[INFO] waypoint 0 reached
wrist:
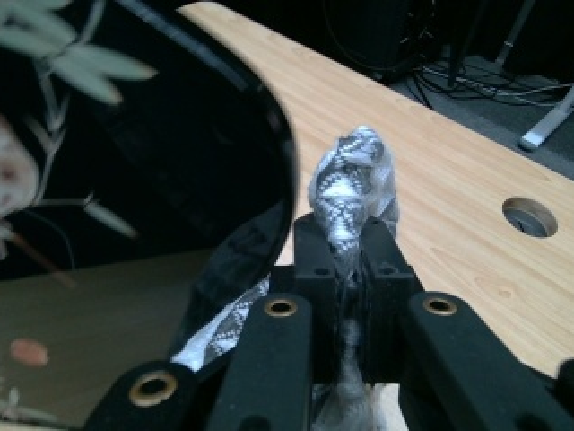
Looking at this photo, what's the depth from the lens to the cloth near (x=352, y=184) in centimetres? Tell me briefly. The camera is 9.2 centimeters from the cloth near (x=352, y=184).
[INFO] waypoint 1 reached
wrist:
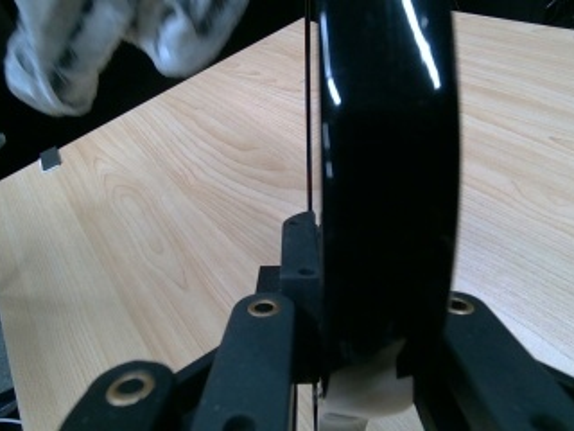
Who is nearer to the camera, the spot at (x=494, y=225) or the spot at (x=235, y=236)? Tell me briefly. The spot at (x=494, y=225) is closer to the camera.
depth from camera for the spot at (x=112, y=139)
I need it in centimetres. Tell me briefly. Depth: 47.4 centimeters.
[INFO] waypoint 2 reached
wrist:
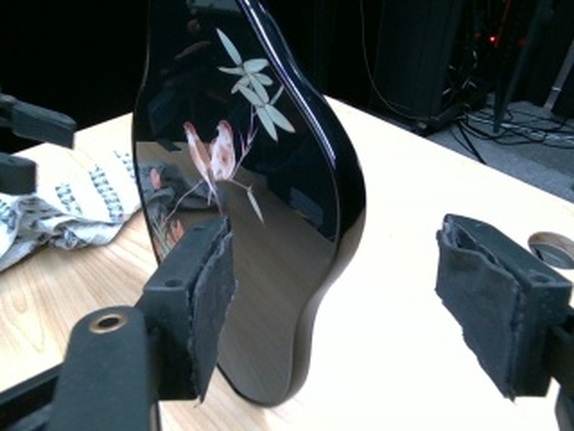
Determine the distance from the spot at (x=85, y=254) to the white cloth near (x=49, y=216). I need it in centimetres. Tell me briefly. Roughly 4.6 centimeters.
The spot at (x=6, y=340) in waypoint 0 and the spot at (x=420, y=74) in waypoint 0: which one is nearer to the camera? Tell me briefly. The spot at (x=6, y=340) in waypoint 0 is closest.
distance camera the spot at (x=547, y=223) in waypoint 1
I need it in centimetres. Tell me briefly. It's roughly 25.2 centimeters from the lens.
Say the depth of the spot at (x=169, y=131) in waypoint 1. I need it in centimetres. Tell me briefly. I'd say 45.4 centimeters.
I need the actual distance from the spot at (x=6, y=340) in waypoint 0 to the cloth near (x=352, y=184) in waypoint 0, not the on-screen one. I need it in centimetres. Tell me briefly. Estimated: 16.3 centimeters.
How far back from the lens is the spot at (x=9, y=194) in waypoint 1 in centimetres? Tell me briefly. About 43.9 centimeters.
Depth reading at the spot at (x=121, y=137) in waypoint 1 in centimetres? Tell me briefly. Looks like 47.2 centimeters.
